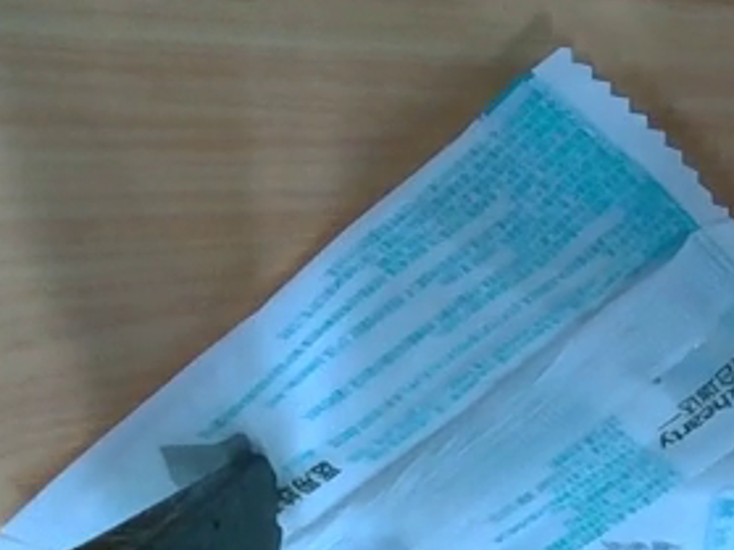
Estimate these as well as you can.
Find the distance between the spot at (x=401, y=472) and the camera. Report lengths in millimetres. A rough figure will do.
150
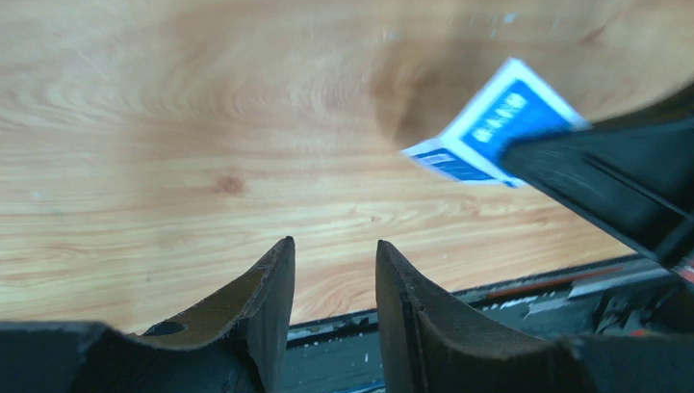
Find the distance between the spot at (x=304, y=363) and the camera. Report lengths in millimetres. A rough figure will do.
323
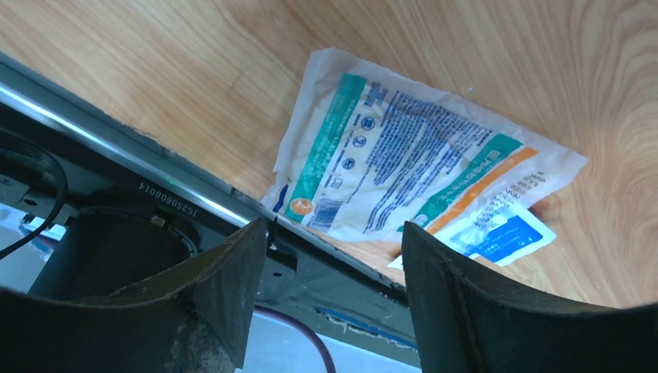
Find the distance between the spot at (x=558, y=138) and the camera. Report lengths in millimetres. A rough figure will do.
142
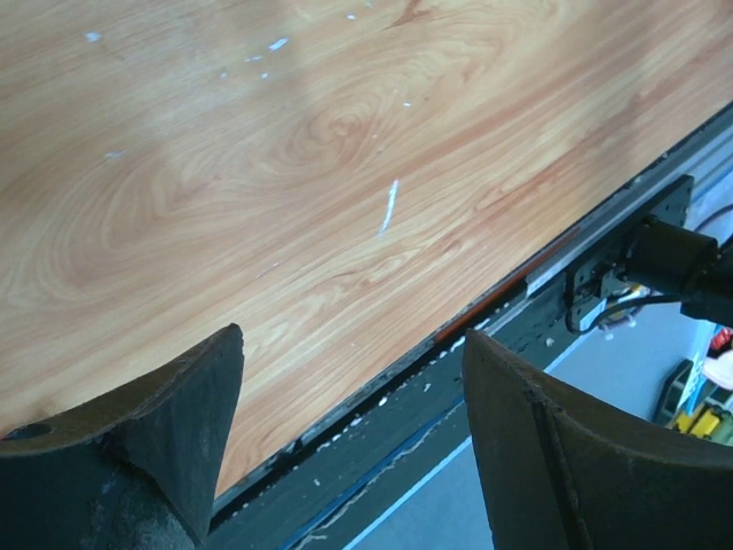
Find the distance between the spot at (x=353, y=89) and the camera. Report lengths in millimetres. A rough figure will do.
234
